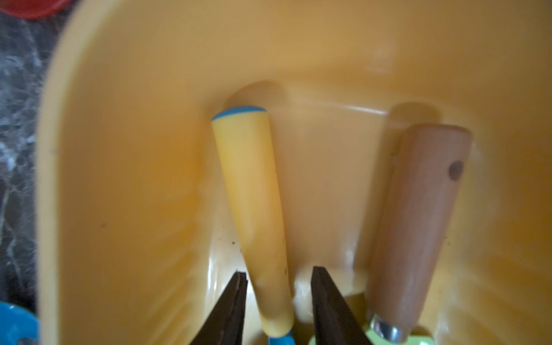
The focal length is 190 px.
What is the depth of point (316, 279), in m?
0.09
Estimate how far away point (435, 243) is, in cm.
8.4
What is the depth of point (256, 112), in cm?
8.4
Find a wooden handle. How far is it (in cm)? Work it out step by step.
Pixel: (434, 152)
Edge pixels: (384, 322), (441, 125)
Span in pixels = sqrt((441 - 384)**2 + (322 - 125)**2) = 205 px
True span ~ 8.6 cm
Depth = focal length * true span / span in pixels = 190 * 8.6 / 205 = 8.0 cm
